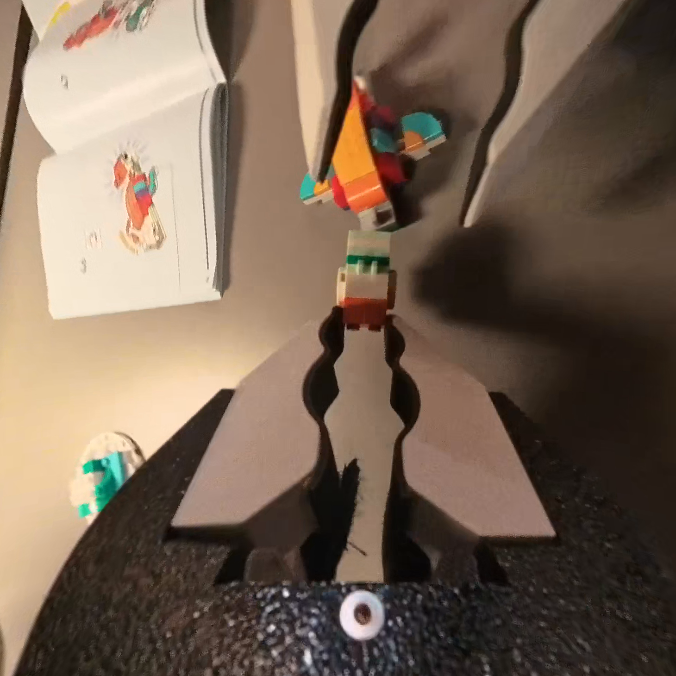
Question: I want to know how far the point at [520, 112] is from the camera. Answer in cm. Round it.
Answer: 10 cm

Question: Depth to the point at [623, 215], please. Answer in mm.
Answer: 130 mm

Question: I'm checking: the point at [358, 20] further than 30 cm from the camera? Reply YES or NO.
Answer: NO

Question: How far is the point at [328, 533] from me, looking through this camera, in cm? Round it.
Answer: 17 cm

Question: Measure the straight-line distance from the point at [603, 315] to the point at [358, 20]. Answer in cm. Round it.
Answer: 12 cm

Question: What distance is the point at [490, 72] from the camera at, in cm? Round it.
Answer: 16 cm

